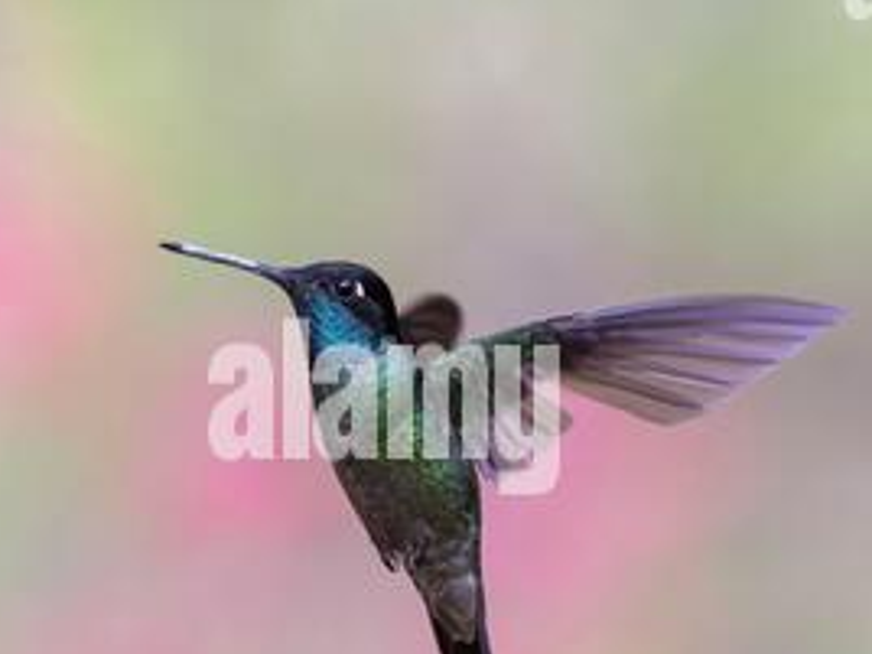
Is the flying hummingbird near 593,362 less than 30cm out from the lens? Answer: No.
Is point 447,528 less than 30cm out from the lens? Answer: No.
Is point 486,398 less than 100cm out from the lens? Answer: Yes.
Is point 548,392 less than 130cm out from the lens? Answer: Yes.
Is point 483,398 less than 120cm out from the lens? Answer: Yes.
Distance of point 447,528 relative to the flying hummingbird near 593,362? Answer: 3.2in.
